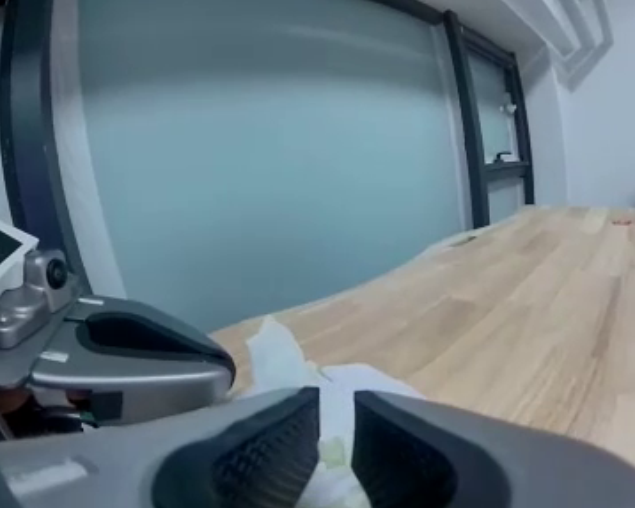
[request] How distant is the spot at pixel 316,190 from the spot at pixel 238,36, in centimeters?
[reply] About 56.3 cm.
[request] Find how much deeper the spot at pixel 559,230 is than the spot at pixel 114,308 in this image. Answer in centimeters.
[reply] About 44.8 cm.
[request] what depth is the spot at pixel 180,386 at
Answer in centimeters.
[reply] About 12.3 cm.
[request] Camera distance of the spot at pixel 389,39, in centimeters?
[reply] About 98.3 cm.
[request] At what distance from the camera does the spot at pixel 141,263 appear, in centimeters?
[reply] About 66.0 cm.
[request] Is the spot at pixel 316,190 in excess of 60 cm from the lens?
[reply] Yep.
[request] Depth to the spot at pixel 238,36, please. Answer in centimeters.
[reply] About 69.6 cm.
